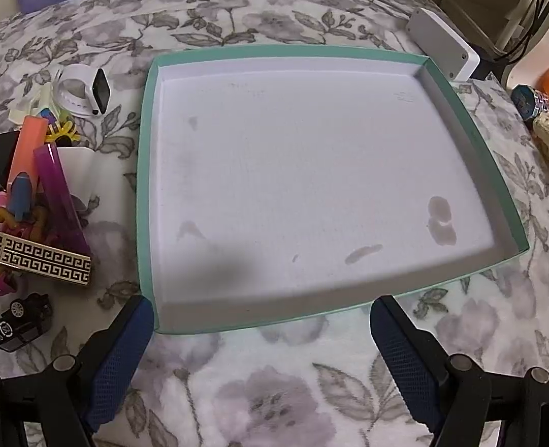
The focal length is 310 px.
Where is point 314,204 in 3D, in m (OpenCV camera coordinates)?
(0.028, -0.014, 0.222)

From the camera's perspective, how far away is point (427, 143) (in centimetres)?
26.1

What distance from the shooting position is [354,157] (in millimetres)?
243

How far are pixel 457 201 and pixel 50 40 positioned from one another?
0.516 meters

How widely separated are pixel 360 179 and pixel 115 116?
0.217 meters

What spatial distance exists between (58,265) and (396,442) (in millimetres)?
250

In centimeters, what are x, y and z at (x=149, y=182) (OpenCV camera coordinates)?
(-8.2, -2.7, 19.2)

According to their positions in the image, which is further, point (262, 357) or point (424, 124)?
point (424, 124)

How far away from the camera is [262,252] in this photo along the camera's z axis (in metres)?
0.204

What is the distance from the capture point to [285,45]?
253 millimetres

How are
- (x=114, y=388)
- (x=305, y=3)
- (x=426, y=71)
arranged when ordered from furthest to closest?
(x=305, y=3) → (x=426, y=71) → (x=114, y=388)

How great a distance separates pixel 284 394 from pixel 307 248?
0.316 ft

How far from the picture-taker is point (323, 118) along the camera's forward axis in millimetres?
256

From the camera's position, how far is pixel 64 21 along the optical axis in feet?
1.003

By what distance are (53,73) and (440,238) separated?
423 millimetres

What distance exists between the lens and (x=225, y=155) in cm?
23.1

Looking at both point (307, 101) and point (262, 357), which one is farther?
point (307, 101)

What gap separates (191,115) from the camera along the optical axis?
0.244m

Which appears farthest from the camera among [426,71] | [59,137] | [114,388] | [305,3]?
[305,3]

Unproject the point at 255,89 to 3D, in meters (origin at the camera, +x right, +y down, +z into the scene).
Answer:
(-0.017, -0.120, 0.262)

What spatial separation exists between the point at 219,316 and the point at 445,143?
0.255 meters

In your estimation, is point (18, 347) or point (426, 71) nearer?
point (18, 347)

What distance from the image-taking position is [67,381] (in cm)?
6.0
